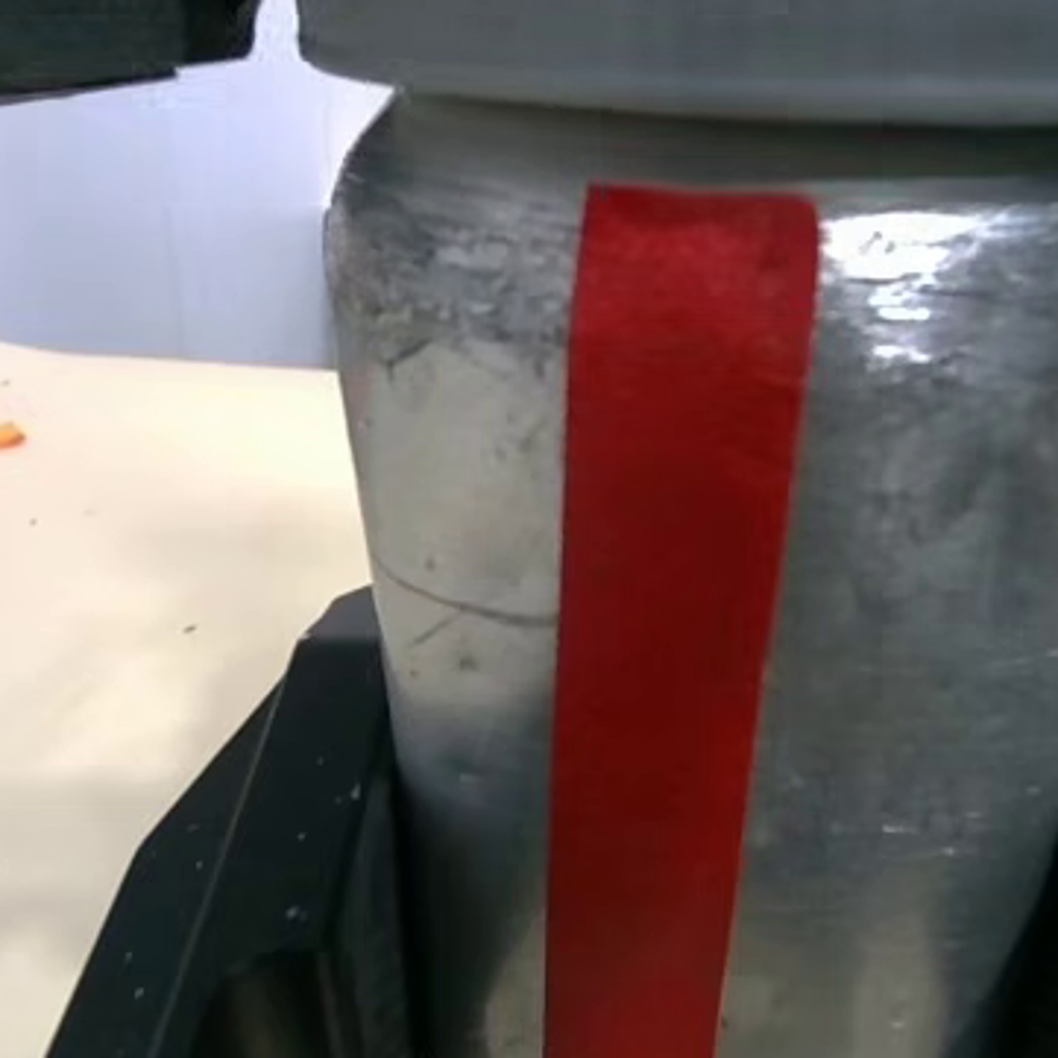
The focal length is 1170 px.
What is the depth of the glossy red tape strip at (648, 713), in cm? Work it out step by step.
Real size: about 1.0 cm
Endpoints: (555, 705), (756, 724)
Apparent size = sqrt((756 - 555)^2 + (724 - 705)^2) = 202 px
Distance from the camera = focal length * real size / apparent size = 1170 * 1.0 / 202 = 5.8 cm
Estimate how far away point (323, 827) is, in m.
0.063
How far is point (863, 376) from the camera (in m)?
0.054
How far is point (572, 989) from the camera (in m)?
0.064
